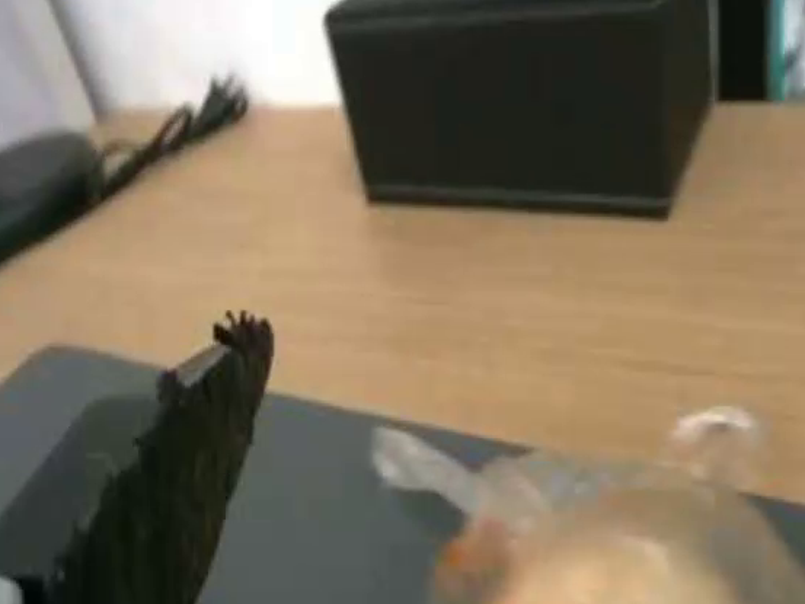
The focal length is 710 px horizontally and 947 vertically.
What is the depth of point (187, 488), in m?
0.096
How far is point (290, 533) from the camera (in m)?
0.281
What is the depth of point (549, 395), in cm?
30.4
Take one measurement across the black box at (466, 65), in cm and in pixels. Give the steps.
True size ≈ 22.8 cm
Edges: (335, 69), (710, 58)
Size in pixels = √((710 − 335)² + (69 − 58)²) = 375 px
